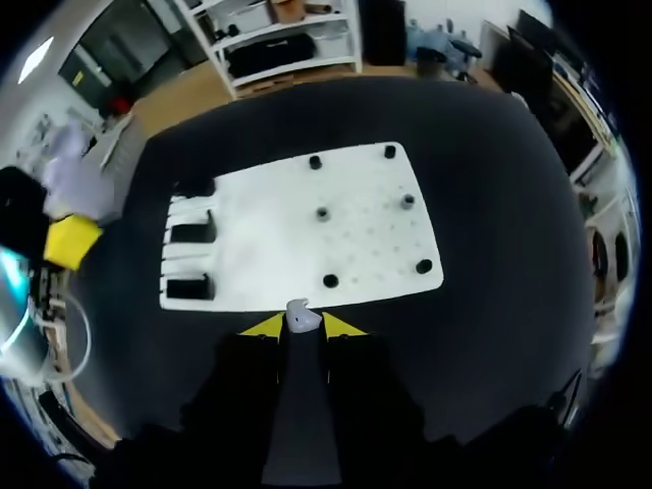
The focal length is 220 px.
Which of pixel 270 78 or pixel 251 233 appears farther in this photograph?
pixel 270 78

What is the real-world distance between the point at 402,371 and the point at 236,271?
17.8 centimetres

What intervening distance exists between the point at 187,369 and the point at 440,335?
10.06 inches

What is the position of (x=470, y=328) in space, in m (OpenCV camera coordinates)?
(0.145, 0.084, 0.146)

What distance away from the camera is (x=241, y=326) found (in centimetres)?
18.3

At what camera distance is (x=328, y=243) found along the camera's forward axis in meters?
0.190

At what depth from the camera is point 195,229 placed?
0.194 metres

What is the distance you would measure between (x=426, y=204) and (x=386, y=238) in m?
0.059

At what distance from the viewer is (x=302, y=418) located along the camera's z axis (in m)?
0.147

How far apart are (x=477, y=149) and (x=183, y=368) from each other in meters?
0.439

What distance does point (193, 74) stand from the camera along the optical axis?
2.102m

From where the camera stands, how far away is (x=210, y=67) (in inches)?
80.32

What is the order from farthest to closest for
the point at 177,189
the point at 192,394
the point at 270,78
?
1. the point at 270,78
2. the point at 177,189
3. the point at 192,394

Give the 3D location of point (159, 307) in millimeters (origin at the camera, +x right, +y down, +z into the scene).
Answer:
(-185, 84, 203)

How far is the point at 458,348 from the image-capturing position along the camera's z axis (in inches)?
5.63

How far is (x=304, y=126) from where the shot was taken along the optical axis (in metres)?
0.250

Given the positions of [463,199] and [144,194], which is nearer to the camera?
[463,199]

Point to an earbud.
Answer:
(299,313)
